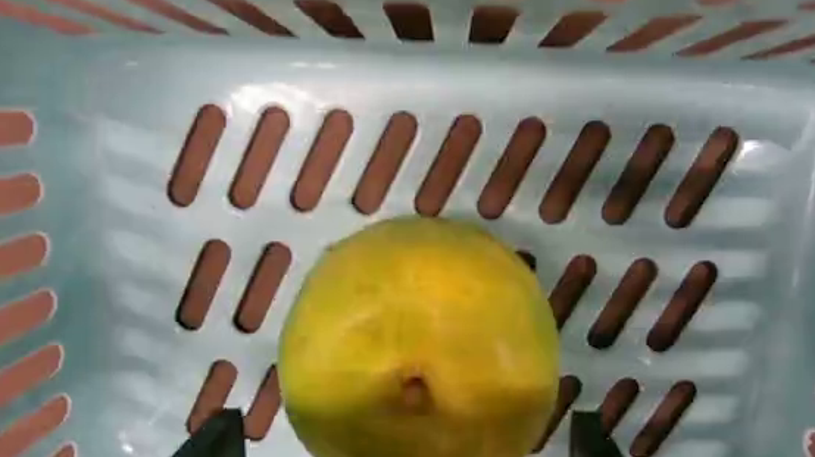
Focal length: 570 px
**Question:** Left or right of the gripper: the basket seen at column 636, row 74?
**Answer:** right

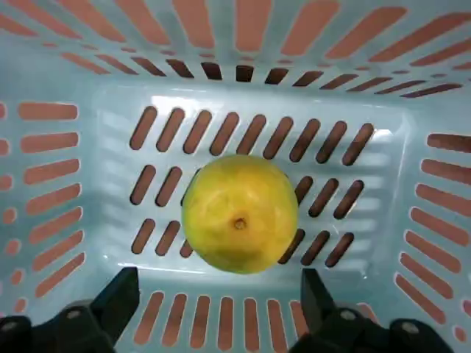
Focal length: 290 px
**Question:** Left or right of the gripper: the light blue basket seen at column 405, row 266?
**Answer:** right

